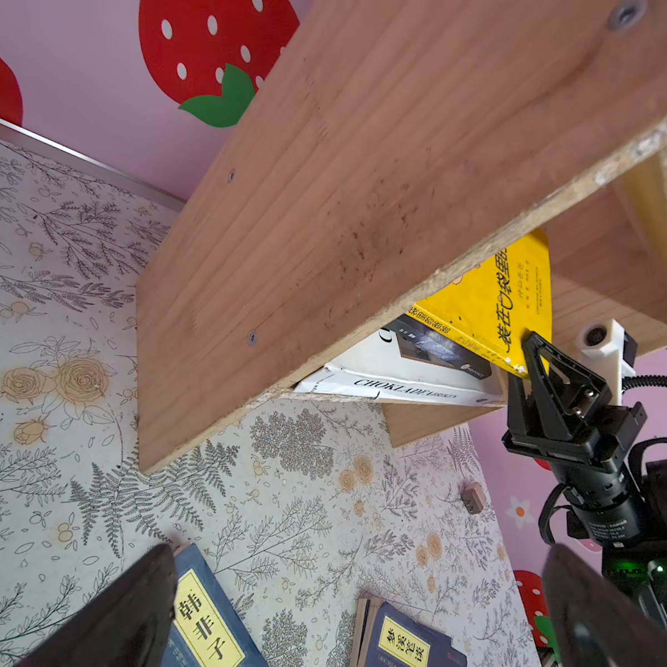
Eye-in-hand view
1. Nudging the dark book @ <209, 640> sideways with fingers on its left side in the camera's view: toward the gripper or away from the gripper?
Toward the gripper.
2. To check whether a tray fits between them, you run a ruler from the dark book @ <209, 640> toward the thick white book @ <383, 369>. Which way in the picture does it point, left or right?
Right.
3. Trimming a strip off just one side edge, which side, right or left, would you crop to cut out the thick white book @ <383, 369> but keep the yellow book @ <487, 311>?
Left.
